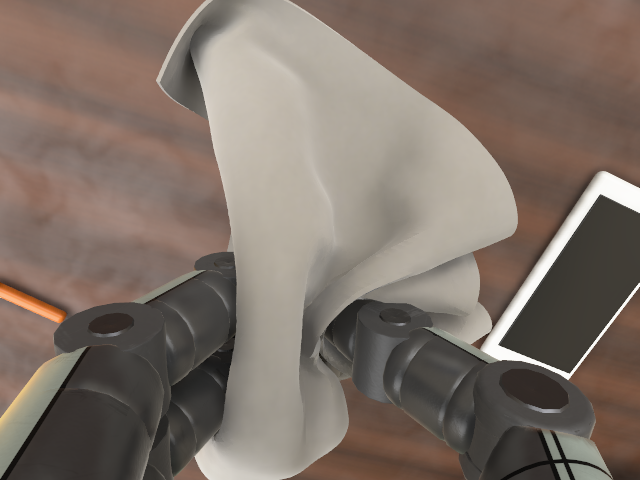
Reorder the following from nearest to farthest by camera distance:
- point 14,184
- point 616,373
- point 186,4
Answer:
point 186,4, point 14,184, point 616,373

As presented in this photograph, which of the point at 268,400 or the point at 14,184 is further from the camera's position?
the point at 14,184

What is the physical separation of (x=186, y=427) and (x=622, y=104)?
30.6 centimetres

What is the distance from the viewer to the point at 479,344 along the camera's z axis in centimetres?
32.5

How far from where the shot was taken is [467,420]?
8.1 centimetres

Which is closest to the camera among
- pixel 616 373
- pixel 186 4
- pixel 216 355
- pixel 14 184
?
pixel 216 355

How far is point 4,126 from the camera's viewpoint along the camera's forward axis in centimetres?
26.4

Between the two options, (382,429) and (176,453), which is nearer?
(176,453)

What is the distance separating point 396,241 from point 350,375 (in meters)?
0.041

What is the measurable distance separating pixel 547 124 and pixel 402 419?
0.244 m

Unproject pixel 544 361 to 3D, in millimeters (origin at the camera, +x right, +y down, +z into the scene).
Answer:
(167, 90, 319)

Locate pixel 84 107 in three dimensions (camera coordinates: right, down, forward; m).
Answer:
(-0.143, -0.081, 0.261)

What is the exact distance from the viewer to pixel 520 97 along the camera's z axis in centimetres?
26.5

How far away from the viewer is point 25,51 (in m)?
0.250

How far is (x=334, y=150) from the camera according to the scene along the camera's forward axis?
4.72 inches

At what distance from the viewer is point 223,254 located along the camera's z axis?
0.109 m

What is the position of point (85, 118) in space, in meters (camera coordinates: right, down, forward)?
(-0.144, -0.075, 0.263)

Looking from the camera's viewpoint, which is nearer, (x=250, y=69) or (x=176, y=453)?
(x=176, y=453)

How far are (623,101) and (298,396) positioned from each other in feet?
0.934

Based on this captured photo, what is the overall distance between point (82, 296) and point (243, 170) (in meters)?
0.261

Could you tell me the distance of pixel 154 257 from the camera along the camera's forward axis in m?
0.295

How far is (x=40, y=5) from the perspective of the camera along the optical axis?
0.794 ft

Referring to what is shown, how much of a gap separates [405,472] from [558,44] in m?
0.342
